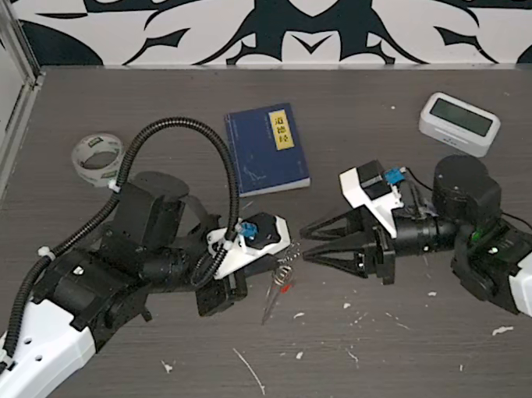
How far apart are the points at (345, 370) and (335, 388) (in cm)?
3.1
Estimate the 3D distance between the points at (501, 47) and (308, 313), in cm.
70.4
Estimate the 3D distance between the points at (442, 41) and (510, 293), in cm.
72.4
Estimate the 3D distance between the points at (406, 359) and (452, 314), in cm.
10.4
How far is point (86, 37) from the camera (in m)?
1.206
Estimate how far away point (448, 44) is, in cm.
123.7
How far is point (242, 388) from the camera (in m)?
0.842
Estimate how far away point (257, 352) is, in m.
0.867
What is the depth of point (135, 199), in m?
0.567
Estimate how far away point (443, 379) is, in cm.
84.8
